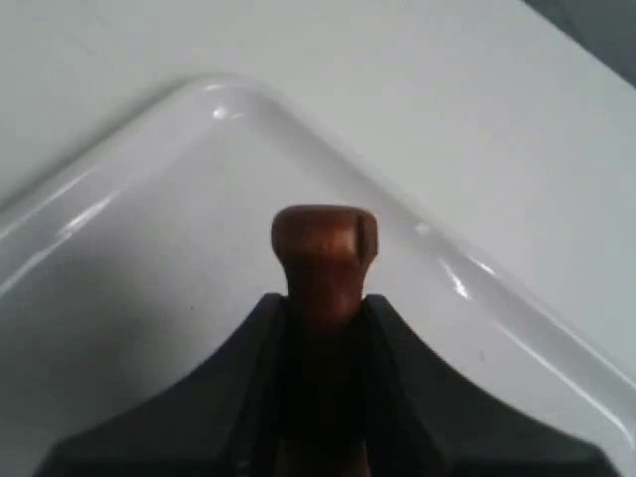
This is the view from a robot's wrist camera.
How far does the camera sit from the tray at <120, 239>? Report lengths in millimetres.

171

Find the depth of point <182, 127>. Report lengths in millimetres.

195

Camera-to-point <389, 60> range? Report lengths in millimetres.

262

